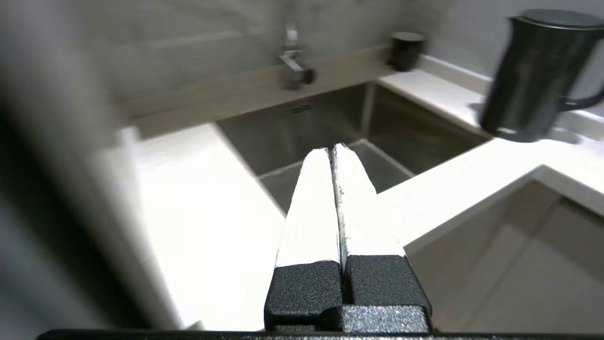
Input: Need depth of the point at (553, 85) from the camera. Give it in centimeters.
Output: 57.3 centimetres, roughly.
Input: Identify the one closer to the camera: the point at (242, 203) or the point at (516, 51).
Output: Going with the point at (242, 203).
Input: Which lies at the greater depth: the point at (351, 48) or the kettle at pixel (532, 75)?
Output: The farther one is the point at (351, 48).
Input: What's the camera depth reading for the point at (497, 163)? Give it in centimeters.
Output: Somewhere near 57.6 centimetres.
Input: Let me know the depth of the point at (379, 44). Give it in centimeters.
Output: I'd say 86.1 centimetres.
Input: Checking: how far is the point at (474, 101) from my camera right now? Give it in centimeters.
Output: About 76.8 centimetres from the camera.
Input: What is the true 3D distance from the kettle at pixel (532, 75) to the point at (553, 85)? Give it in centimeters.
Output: They're about 4.0 centimetres apart.
